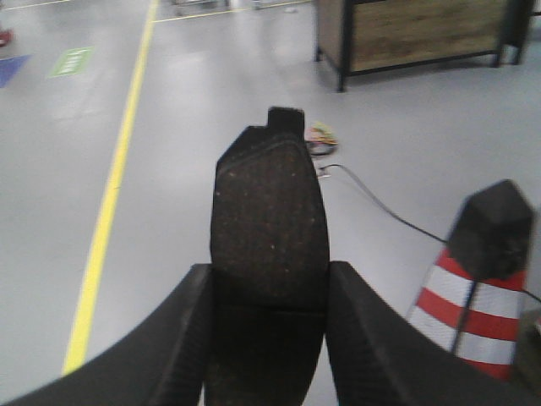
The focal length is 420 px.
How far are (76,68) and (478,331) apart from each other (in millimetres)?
3604

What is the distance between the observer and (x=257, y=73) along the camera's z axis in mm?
3053

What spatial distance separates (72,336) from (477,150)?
1854 mm

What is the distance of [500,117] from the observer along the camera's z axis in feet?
7.280

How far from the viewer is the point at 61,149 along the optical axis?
2376 mm

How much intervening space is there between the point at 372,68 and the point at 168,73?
1551mm

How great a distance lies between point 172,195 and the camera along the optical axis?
1906 millimetres

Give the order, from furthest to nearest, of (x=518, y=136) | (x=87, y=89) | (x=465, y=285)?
(x=87, y=89) > (x=518, y=136) > (x=465, y=285)

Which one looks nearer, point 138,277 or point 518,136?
point 138,277

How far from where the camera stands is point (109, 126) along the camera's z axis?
100.39 inches

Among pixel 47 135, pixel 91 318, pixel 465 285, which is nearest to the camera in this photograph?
pixel 465 285

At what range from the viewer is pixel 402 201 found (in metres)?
1.738

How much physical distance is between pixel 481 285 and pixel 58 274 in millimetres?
1419

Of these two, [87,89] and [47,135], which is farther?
[87,89]

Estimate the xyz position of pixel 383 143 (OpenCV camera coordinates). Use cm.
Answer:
(57.7, -23.6, 212.2)

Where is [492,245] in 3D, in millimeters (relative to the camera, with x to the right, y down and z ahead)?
(393, 99, 743)

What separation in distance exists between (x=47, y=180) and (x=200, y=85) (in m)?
1.273

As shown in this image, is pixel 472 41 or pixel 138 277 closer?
pixel 138 277

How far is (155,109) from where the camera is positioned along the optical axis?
8.839 ft

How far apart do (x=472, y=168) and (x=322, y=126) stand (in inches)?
28.83

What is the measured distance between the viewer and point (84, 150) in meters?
2.331

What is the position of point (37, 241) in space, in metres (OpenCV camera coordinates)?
(-0.956, 0.213, 1.733)

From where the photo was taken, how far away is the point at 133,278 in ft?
4.968
